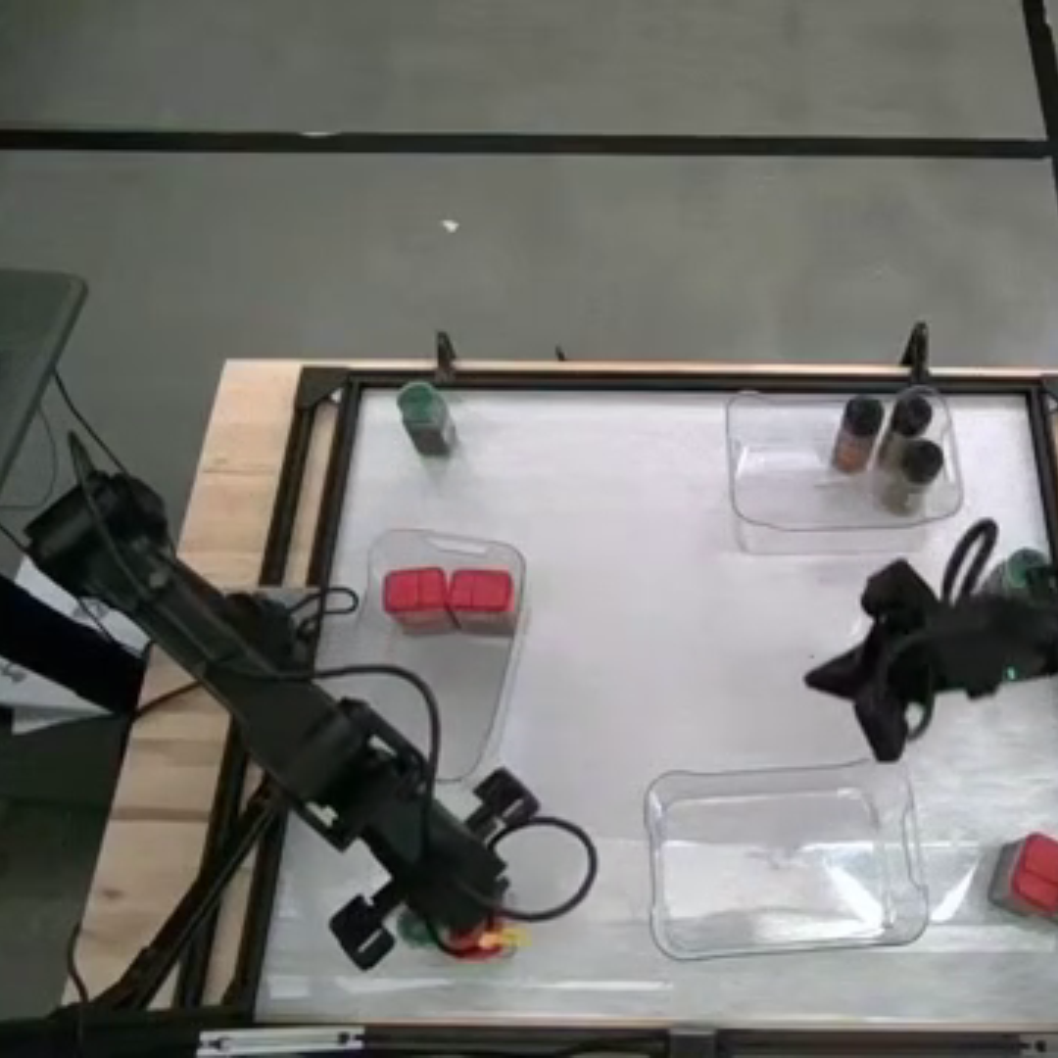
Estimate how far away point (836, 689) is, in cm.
77.9
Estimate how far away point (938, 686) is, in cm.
72.0
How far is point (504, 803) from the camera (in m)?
0.761
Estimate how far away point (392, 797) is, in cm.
64.1
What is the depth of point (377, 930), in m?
0.708
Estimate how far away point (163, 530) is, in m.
0.680
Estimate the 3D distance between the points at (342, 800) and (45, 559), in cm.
27.2
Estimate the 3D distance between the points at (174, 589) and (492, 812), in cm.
29.7
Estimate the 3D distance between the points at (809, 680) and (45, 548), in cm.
59.1
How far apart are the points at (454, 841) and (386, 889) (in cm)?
17.2
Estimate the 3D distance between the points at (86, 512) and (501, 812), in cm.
38.1
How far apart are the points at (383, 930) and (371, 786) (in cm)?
14.6
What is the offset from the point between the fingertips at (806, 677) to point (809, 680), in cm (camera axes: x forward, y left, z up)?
-0.6, -0.2, -0.2
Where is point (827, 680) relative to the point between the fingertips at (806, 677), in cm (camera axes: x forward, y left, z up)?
-2.0, -1.4, 0.1
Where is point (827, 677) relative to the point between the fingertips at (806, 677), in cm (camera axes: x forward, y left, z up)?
-2.2, -1.4, 0.4
